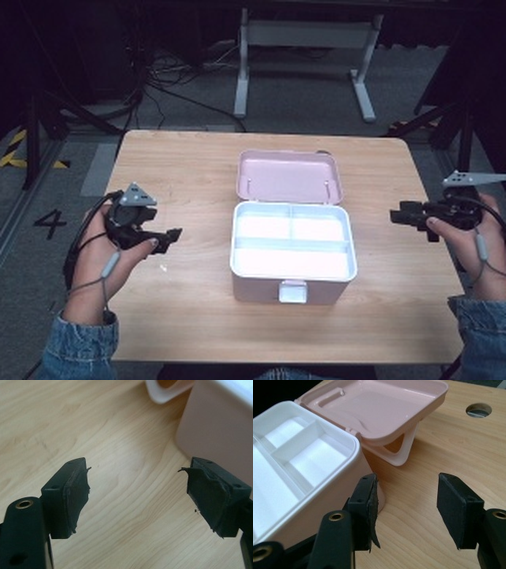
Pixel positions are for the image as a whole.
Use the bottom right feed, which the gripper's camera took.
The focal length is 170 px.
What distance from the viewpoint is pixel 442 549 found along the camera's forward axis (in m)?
0.228

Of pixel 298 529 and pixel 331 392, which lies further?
pixel 331 392

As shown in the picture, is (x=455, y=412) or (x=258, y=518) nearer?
(x=258, y=518)

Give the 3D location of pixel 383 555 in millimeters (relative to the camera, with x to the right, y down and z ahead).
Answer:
(6, 117, 247)

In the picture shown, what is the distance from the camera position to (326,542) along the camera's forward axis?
0.185 feet

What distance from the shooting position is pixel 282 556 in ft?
0.189

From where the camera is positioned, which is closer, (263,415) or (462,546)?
(462,546)

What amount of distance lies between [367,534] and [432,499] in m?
0.217

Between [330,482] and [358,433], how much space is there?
2.81 inches

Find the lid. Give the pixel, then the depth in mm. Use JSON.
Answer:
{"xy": [384, 407], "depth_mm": 296}

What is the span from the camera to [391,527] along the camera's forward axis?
26.6cm

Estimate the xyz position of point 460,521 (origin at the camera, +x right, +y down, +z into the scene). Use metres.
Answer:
(0.035, 0.020, 0.070)

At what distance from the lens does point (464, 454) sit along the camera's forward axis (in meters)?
0.291

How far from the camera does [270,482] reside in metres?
0.232

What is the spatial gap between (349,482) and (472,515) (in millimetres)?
152

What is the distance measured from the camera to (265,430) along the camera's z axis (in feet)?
0.970

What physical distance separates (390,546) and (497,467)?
20.9cm

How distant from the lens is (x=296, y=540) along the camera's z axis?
0.188 m
